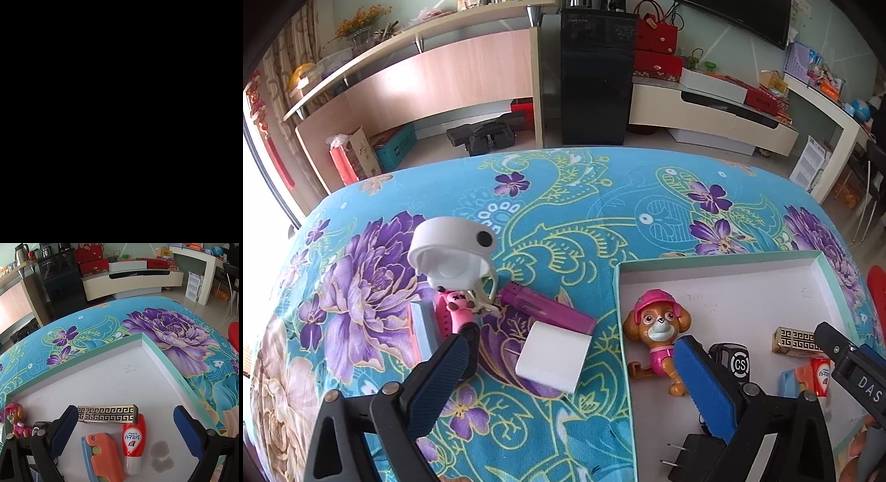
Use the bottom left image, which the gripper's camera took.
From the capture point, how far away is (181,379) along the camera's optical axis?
0.15 meters

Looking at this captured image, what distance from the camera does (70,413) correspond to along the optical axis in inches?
3.54

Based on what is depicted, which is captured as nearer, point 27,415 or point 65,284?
point 27,415

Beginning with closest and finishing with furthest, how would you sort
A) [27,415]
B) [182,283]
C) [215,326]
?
[27,415], [215,326], [182,283]

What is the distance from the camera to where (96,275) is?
1040 mm

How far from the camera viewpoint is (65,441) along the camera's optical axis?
0.239 feet

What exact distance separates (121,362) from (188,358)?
0.398 feet

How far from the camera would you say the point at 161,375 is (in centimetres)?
18.5

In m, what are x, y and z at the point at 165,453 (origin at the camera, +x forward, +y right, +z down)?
(0.115, 0.057, 0.112)

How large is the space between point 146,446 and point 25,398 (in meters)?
0.23

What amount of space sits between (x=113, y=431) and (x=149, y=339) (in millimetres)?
149

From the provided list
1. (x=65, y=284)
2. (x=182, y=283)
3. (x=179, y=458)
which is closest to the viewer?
(x=179, y=458)

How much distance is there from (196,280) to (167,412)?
5.443ft

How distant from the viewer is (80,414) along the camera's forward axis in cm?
14.5

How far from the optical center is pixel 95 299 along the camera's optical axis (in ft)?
4.03

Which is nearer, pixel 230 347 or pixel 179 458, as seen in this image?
pixel 179 458

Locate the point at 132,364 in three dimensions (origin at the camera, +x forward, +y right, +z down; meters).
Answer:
(0.205, 0.021, 0.002)

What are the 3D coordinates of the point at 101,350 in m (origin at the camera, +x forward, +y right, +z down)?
(0.201, -0.030, -0.019)

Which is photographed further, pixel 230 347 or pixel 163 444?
pixel 230 347

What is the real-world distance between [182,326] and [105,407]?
24.1 cm

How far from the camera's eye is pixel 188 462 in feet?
0.33

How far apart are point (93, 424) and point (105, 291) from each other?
1.28 metres

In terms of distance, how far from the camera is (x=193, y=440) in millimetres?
61
